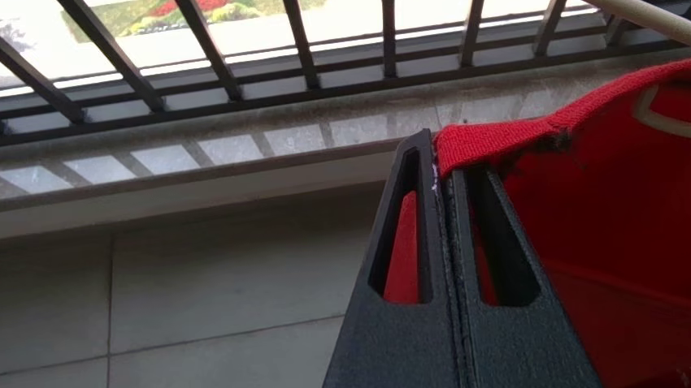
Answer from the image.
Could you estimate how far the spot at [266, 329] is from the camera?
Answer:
1120mm
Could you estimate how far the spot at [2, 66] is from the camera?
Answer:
841mm
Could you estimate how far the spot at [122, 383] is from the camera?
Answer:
1122mm
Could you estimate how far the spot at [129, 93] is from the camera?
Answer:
915mm
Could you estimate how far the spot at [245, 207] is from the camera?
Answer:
1204mm
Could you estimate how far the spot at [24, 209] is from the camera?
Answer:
1026mm
